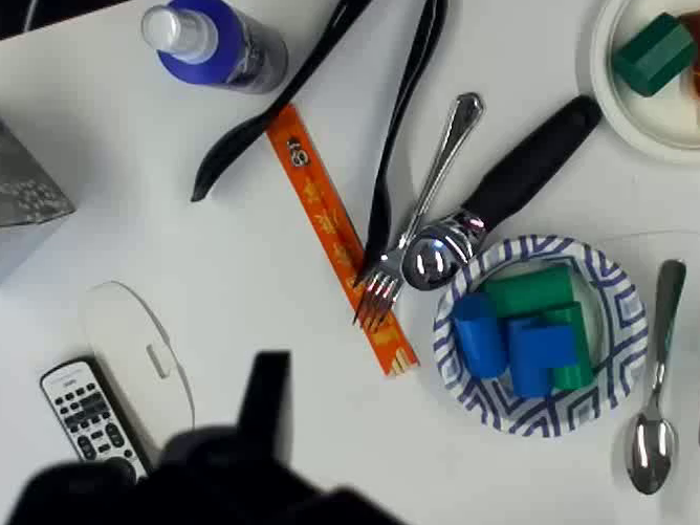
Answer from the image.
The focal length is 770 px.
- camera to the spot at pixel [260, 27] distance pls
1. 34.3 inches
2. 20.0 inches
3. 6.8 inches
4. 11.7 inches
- 2.
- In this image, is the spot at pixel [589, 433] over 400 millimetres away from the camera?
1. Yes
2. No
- 1.
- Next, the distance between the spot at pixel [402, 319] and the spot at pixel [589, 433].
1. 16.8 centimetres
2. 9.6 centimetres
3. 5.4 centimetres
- 1.
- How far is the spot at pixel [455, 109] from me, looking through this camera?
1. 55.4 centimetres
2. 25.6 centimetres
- 1.
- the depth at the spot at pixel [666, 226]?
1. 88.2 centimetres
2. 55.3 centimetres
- 2.
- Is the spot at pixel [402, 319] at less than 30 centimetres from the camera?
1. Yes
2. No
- 2.
